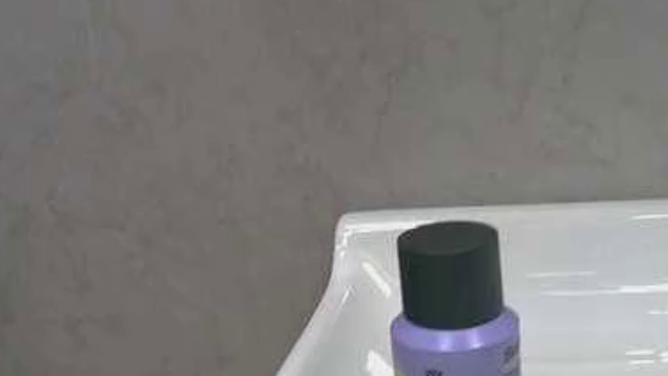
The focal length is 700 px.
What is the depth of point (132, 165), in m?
0.462
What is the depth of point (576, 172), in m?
0.432
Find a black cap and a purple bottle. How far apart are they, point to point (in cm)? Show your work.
Black cap: pixel (449, 258), depth ~ 21.6 cm
Purple bottle: pixel (456, 362), depth ~ 22.2 cm
Gap in the image plane ~ 3.3 cm
Depth gap = 22.2 - 21.6 = 0.6 cm
Straight-line distance = sqrt(gap in the image plane**2 + depth gap**2) = sqrt(3.3**2 + 0.6**2) = 3.4 cm
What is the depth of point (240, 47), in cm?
42.7
